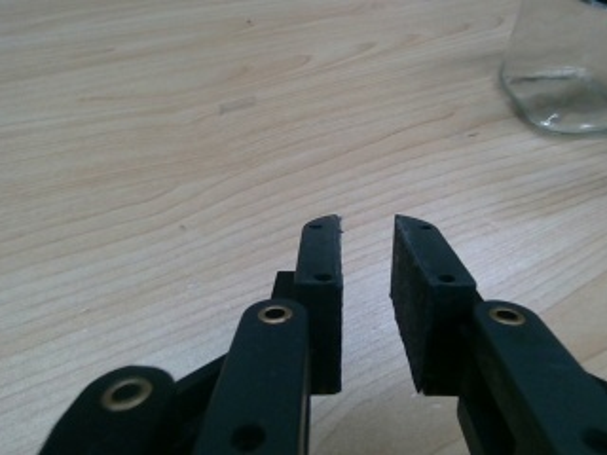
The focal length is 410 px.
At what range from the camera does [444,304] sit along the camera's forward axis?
2.95 inches

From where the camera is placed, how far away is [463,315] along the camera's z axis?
75 millimetres

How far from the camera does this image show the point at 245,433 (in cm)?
5.0

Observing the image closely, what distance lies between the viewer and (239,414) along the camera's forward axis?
0.170 feet
